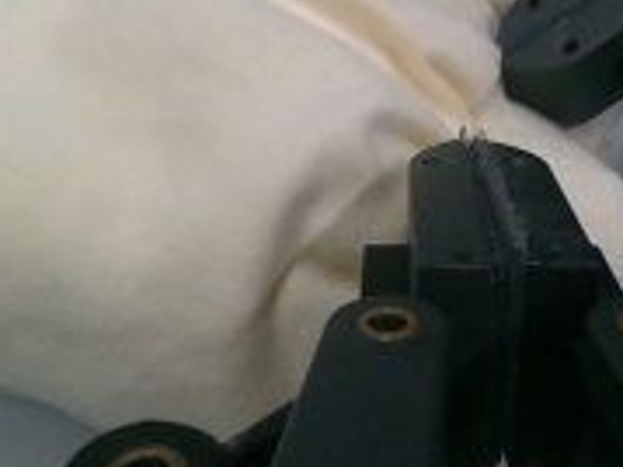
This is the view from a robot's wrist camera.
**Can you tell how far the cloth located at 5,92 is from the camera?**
102 mm

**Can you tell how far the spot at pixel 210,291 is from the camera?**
97 mm

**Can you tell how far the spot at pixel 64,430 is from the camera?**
137 mm

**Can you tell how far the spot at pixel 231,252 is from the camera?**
98 mm

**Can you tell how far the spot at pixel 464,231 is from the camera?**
86 mm

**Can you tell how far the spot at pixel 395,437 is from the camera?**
60 mm

